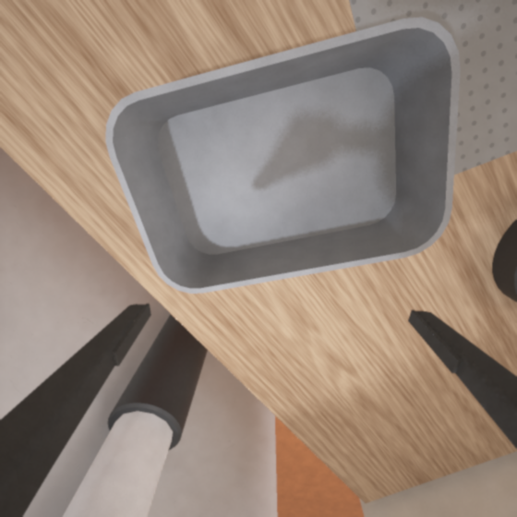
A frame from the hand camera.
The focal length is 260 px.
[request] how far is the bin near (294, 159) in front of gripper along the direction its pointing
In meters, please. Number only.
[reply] 0.138
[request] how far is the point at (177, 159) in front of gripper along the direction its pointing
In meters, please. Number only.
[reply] 0.142
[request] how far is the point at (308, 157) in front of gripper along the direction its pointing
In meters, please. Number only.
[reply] 0.138
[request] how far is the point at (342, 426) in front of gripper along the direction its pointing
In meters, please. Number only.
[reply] 0.133
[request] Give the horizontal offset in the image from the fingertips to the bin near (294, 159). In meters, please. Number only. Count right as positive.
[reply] +0.020
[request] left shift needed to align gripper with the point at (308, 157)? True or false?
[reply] False
